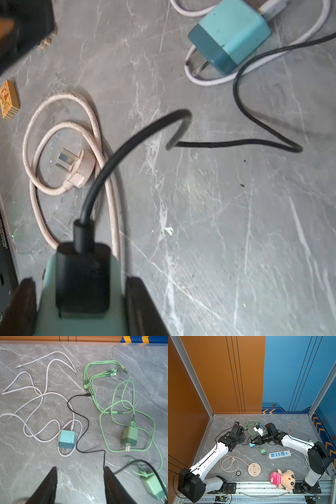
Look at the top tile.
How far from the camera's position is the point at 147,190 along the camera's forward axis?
29.0 centimetres

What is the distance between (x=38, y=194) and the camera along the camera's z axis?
374 millimetres

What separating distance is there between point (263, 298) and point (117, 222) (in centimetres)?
12.2

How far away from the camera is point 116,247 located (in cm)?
28.7

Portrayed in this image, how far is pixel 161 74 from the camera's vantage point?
0.989ft

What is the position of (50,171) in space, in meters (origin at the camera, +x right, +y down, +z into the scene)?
(-0.147, 0.005, 0.369)

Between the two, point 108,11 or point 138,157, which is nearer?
point 138,157

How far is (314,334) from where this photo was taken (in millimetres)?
220

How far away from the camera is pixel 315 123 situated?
0.23 meters

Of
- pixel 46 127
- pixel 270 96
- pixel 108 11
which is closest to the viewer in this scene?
pixel 270 96

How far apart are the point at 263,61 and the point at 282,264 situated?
13.1cm

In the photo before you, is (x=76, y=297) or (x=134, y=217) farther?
(x=134, y=217)

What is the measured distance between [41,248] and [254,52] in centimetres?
29.2

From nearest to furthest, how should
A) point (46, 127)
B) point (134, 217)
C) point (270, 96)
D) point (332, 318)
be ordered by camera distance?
point (332, 318)
point (270, 96)
point (134, 217)
point (46, 127)

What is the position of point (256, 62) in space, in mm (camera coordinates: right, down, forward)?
(64, -76, 255)

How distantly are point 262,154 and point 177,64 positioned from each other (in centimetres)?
10.8

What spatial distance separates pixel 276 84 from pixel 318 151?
51 mm

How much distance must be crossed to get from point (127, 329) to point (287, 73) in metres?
0.21

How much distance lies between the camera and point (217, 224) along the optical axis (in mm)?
255

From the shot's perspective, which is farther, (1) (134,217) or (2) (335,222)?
(1) (134,217)

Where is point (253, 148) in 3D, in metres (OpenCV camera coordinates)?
(0.058, -0.015, 0.250)

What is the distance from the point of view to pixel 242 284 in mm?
242

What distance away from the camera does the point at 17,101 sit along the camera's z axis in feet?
1.43
